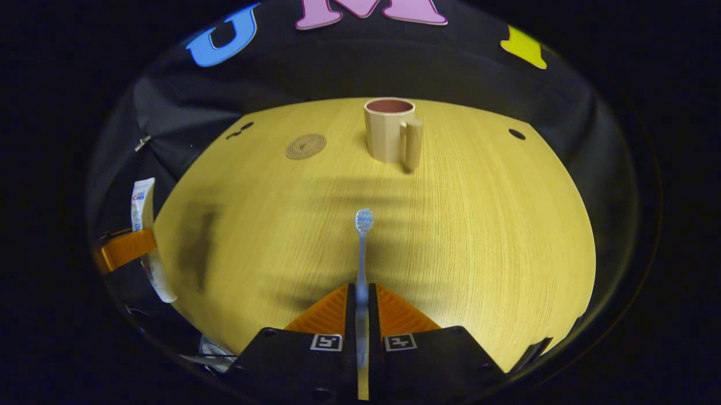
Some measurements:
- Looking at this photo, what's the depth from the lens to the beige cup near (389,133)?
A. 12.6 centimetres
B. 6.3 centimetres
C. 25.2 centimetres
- C
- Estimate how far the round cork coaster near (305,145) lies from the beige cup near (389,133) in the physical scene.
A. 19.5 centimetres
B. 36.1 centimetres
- A
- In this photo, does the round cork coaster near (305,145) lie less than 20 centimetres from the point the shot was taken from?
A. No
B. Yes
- A
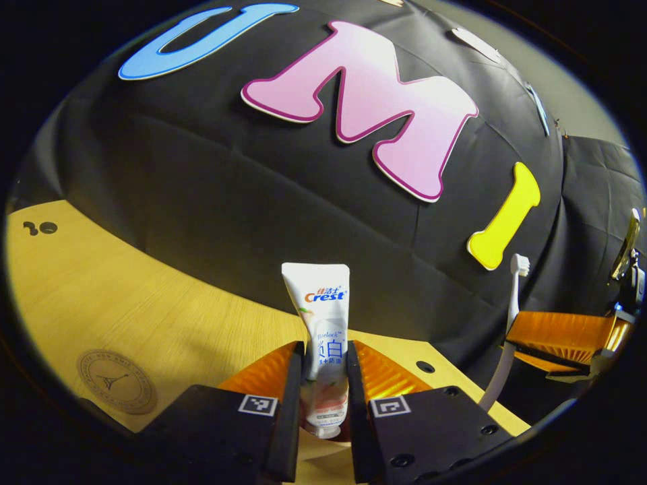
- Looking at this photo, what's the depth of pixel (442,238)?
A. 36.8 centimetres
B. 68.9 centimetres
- A
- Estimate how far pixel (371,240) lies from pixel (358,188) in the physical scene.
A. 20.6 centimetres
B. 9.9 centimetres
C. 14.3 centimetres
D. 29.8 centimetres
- B
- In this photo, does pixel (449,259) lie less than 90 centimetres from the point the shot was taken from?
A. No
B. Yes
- B
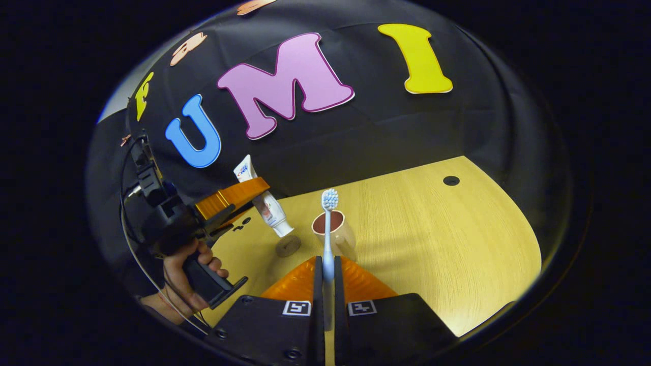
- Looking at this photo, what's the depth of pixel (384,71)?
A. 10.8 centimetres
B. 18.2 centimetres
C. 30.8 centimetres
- C
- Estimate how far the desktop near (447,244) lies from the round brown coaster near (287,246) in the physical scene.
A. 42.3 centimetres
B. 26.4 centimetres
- A
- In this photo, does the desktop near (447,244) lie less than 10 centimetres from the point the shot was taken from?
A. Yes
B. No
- B
